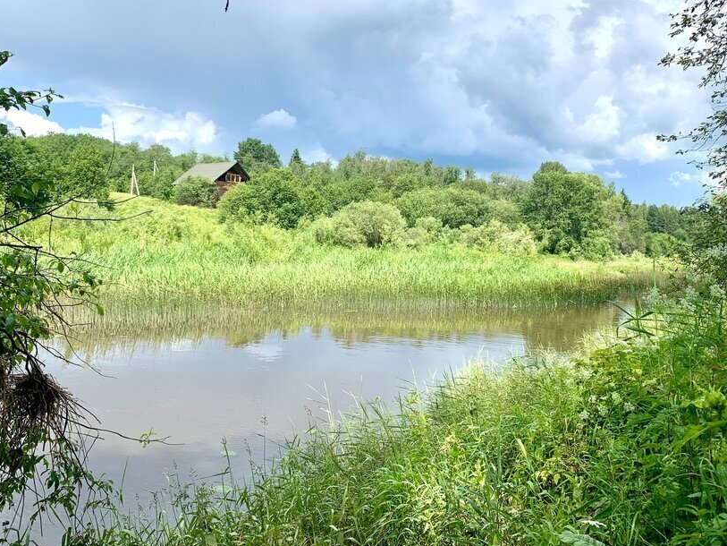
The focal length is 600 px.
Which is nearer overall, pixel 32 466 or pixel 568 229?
pixel 32 466

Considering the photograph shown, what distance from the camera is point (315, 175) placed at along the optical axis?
45.2 meters

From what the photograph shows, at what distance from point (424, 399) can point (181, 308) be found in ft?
22.1

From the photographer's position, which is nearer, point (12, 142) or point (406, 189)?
point (12, 142)

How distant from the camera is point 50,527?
166 inches

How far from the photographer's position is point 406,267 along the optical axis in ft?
56.3

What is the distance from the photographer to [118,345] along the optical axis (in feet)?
32.5

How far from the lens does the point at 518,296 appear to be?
51.5ft

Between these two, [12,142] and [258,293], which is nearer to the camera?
[12,142]

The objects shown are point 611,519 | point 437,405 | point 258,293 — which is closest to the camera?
point 611,519

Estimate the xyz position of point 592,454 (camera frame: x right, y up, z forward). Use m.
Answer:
(1.11, -0.88, 2.92)

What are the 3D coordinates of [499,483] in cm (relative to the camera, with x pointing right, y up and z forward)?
(60, -93, 266)

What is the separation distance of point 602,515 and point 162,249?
53.5 feet

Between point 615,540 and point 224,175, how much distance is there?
43378 mm

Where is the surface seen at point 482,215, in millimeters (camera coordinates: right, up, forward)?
(6478, 3146, 32582)

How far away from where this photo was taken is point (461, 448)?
11.2 ft

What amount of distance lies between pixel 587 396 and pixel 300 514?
172cm

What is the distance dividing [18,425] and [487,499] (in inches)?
72.6

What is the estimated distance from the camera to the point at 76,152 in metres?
12.9

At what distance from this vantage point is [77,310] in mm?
10592

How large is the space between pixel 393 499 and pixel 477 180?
46.4 meters

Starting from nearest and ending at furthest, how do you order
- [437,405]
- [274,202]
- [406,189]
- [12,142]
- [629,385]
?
[629,385]
[12,142]
[437,405]
[274,202]
[406,189]

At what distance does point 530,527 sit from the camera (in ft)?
7.64
